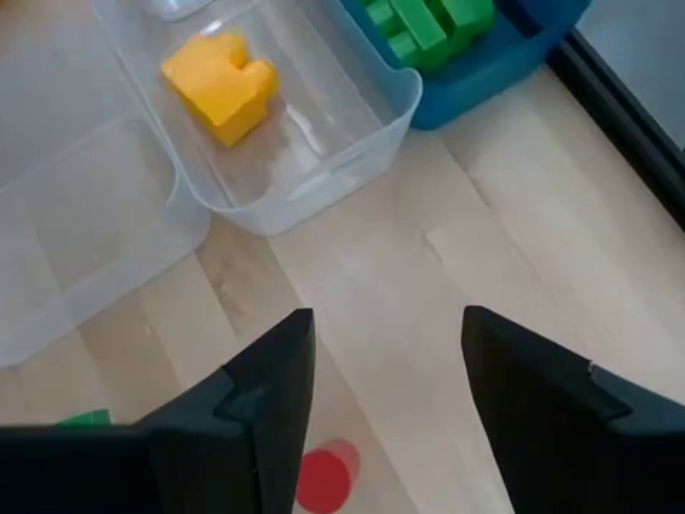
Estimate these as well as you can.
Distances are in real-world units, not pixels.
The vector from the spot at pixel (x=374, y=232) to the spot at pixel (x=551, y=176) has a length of 128 mm.
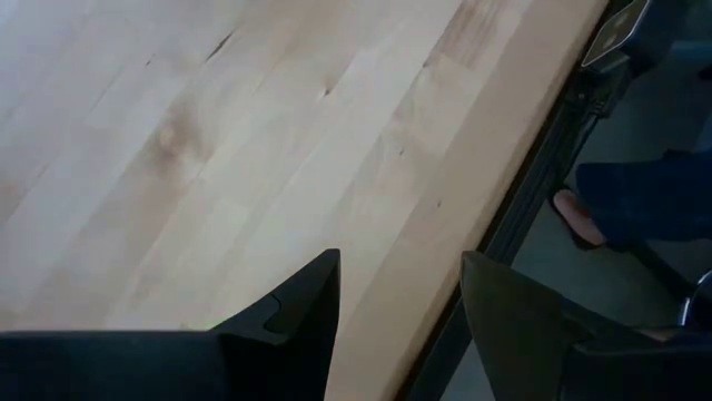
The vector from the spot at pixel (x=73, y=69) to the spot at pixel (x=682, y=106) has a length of 1519 mm.
